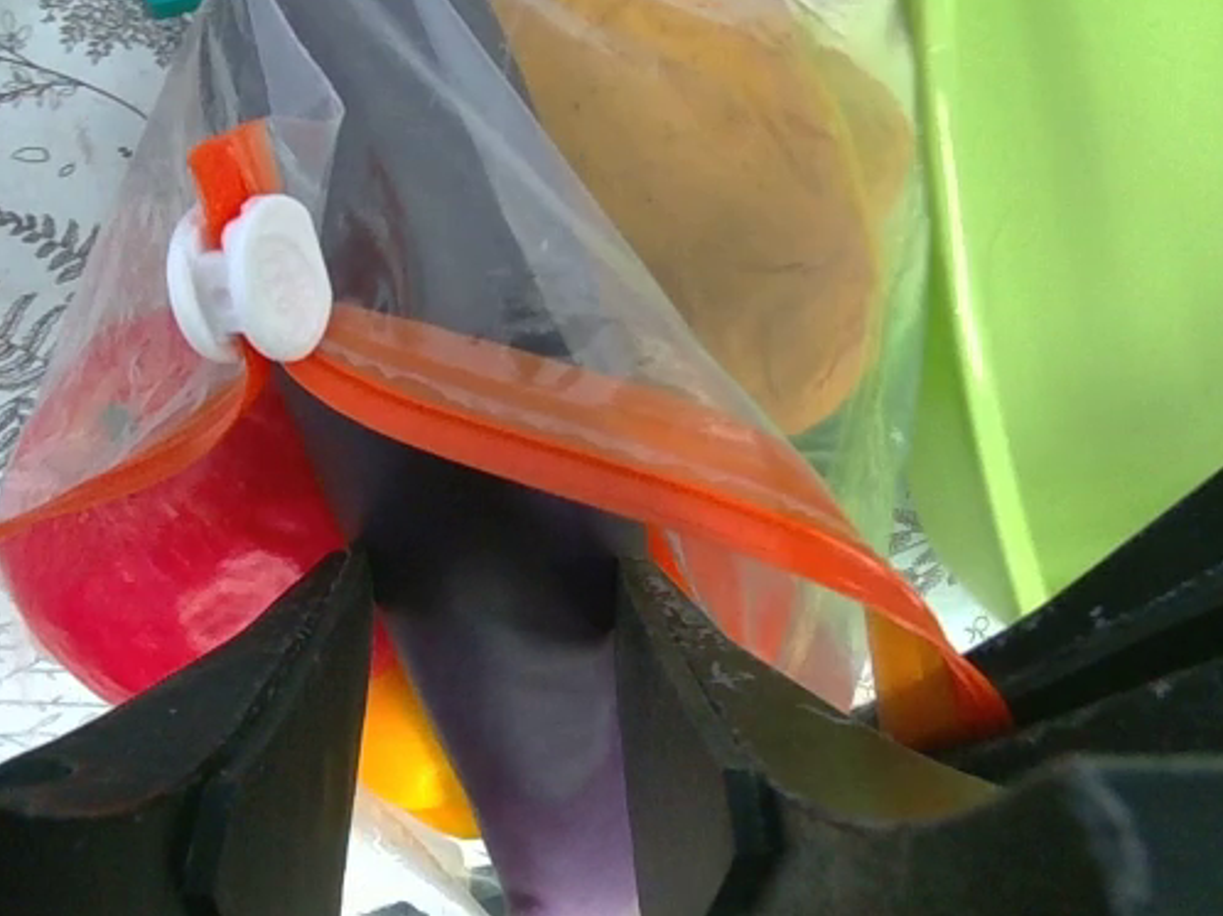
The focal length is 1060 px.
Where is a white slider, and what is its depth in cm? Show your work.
Pixel: (251, 293)
Opposite edges: (235, 221), (263, 353)
Span in the image = √((263 - 235)² + (353 - 221)²) = 135 px
Real span ≈ 1.4 cm
Depth = focal length · real span / span in the image = 1060 · 1.4 / 135 = 11.0 cm
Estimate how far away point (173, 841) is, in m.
0.060
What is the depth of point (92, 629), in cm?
15.6
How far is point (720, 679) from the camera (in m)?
0.098
